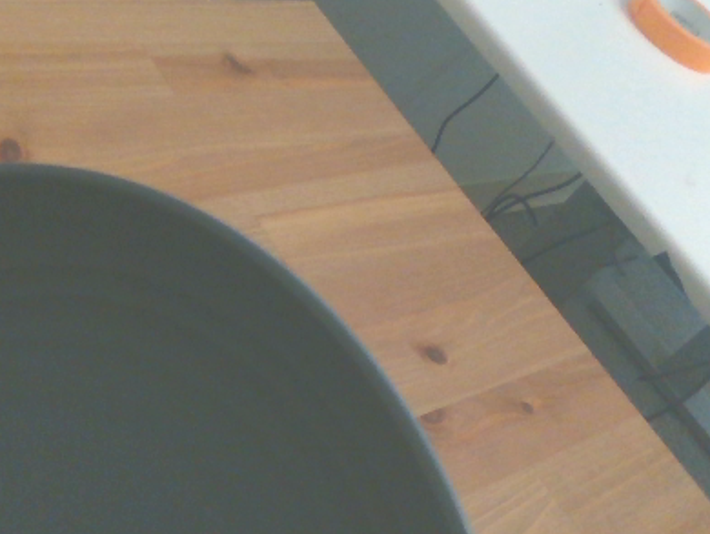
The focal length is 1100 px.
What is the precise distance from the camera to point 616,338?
2.644m

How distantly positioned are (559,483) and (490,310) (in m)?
0.117

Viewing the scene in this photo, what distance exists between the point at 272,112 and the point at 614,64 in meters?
0.428

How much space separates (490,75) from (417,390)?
131.1 centimetres

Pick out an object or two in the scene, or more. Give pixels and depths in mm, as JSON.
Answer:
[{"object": "orange tape roll", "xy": [681, 22], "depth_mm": 1104}, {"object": "table boards", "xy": [321, 183], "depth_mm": 655}, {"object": "white desk", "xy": [579, 73], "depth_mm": 940}]

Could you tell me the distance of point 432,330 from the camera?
0.618 meters

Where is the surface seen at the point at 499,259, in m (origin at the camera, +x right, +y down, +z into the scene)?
(0.091, -0.005, 0.705)

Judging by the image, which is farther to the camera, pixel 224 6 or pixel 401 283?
pixel 224 6

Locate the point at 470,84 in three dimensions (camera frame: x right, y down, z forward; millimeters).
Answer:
(187, -297, 1806)

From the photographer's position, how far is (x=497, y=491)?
558 millimetres

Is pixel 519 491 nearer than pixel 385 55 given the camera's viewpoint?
Yes

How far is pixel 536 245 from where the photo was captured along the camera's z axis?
108.9 centimetres

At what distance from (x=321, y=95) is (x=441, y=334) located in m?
0.196

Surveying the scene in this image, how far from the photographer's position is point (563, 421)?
2.059ft

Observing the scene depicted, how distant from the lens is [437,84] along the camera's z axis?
1735 mm

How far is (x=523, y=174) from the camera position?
221.5 cm

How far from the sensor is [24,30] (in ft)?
1.967

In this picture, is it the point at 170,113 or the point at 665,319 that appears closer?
the point at 170,113
